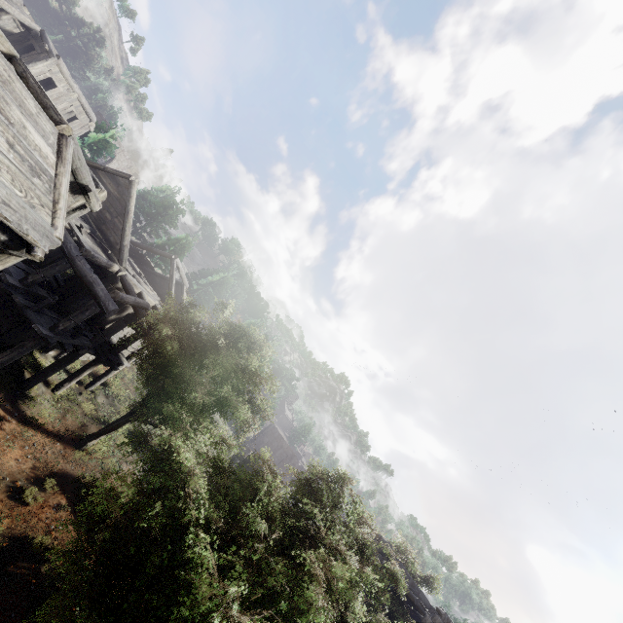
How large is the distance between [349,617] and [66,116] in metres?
33.9

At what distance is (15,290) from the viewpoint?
11992mm

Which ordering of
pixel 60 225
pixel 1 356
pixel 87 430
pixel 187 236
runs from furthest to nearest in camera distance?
pixel 187 236
pixel 87 430
pixel 1 356
pixel 60 225

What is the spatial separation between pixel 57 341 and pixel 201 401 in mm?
6603

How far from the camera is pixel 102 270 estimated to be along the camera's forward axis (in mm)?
15328

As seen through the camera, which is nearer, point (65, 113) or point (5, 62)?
point (5, 62)

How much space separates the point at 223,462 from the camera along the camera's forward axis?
8.62 metres

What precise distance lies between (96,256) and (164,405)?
7.71 m

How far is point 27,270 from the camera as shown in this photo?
1373 centimetres

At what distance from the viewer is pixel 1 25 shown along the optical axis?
76.1 feet

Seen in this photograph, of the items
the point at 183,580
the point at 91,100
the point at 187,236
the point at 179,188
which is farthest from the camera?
the point at 91,100

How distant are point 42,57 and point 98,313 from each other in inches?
657

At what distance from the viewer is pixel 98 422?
16109mm

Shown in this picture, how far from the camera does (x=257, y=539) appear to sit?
772 centimetres

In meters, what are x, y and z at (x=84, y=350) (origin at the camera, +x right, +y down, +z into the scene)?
(-10.08, 1.75, 13.81)

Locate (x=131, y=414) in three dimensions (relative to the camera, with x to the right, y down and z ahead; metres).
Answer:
(-8.58, 4.91, 14.88)

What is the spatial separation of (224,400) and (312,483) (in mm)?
5590

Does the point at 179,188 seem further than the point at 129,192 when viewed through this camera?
Yes

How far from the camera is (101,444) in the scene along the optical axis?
587 inches

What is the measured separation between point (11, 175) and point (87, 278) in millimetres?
8836

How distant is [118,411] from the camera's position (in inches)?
722

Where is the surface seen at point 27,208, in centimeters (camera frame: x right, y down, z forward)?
(-499, -181, 548)
